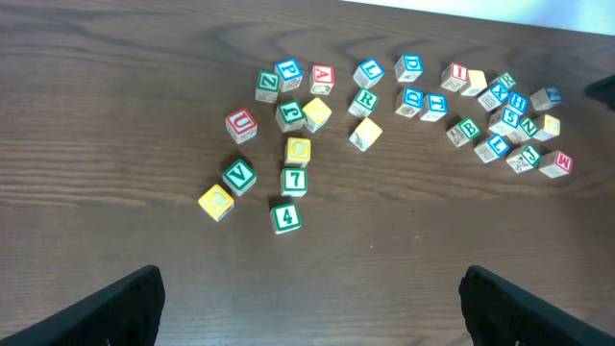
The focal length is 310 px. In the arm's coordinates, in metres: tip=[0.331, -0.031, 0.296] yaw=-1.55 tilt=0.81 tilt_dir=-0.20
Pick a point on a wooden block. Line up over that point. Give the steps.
Wooden block: at (216, 202)
Spot straight below the gripper: (251, 280)
Error right in the picture: about -0.048 m
Error up in the picture: about 0.085 m
Picture right, in the arm's axes = (cos(yaw), sin(yaw)) = (cos(-1.55), sin(-1.55)) = (0.021, -1.000)
Picture up, in the arm's axes = (-sin(yaw), cos(yaw)) = (1.000, 0.021)
Move = error right * picture right + error up * picture up = -0.048 * (0.021, -1.000) + 0.085 * (1.000, 0.021) = (0.084, 0.050) m
Goal = tip + move = (0.331, -0.031) + (0.084, 0.050) = (0.415, 0.019) m
Distance to move = sqrt(0.084^2 + 0.050^2) = 0.098 m
Lined up before the move (within 0.02 m)? 0.098 >= 0.02, so no
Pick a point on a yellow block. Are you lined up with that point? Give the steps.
Yellow block: at (317, 111)
Spot straight below the gripper: (251, 280)
Error right in the picture: about 0.071 m
Error up in the picture: about 0.220 m
Picture right, in the arm's axes = (cos(yaw), sin(yaw)) = (cos(-1.55), sin(-1.55)) = (0.021, -1.000)
Picture up, in the arm's axes = (-sin(yaw), cos(yaw)) = (1.000, 0.021)
Move = error right * picture right + error up * picture up = 0.071 * (0.021, -1.000) + 0.220 * (1.000, 0.021) = (0.221, -0.066) m
Goal = tip + move = (0.331, -0.031) + (0.221, -0.066) = (0.552, -0.097) m
Distance to move = sqrt(0.221^2 + (-0.066)^2) = 0.231 m
Lined up (within 0.02 m)? 0.231 >= 0.02, so no
